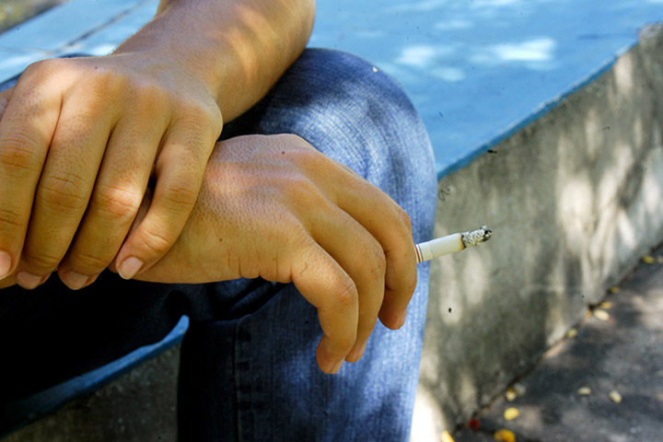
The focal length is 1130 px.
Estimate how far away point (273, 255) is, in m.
0.469
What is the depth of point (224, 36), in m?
0.554
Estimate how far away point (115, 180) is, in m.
0.441
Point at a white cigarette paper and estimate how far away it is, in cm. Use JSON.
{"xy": [451, 244], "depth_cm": 50.4}
